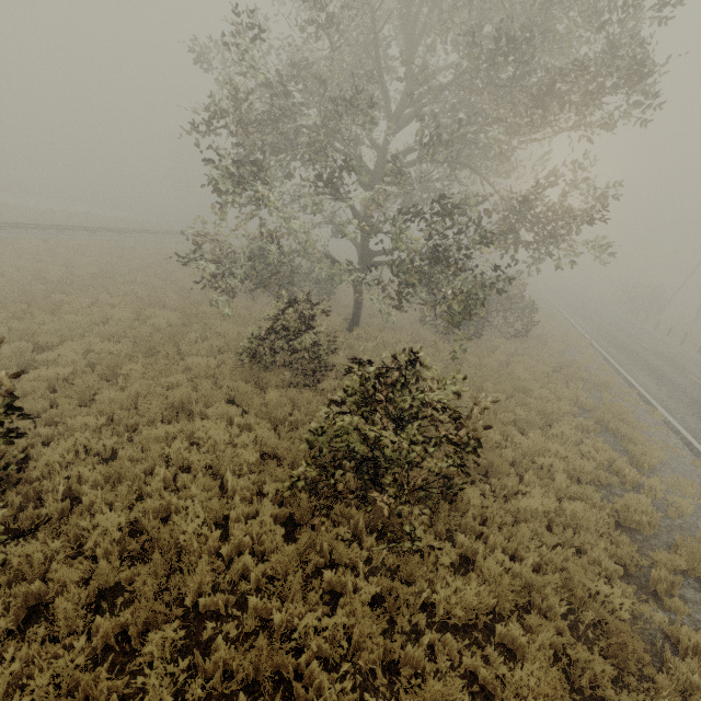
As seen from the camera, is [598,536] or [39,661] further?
[598,536]

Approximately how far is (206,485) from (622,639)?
259 inches

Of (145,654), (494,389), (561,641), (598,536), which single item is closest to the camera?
(145,654)

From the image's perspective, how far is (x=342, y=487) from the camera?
17.0ft

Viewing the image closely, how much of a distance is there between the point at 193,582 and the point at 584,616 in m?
5.83

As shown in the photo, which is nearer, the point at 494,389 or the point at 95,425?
the point at 95,425

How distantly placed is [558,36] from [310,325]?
1004cm

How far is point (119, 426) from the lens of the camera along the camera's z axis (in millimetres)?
7652

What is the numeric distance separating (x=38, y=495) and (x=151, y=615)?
3.34 m

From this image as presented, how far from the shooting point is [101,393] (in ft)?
28.0

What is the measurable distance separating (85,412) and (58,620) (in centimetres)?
420

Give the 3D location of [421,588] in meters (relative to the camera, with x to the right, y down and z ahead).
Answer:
(1.05, 3.54, 5.21)

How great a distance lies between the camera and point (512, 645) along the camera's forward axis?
4.82m

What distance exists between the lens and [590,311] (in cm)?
3462

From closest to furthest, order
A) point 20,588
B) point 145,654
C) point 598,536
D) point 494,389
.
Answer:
point 145,654 < point 20,588 < point 598,536 < point 494,389

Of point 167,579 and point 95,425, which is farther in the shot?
point 95,425

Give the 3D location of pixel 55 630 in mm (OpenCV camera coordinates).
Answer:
(-3362, 3188, 3992)

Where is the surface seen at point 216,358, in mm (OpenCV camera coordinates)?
(-4220, 258, 11023)

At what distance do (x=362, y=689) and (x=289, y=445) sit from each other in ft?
13.2

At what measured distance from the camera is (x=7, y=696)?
356 cm

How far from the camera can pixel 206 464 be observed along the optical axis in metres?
7.09

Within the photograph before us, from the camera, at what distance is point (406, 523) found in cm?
616

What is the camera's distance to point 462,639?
484 cm
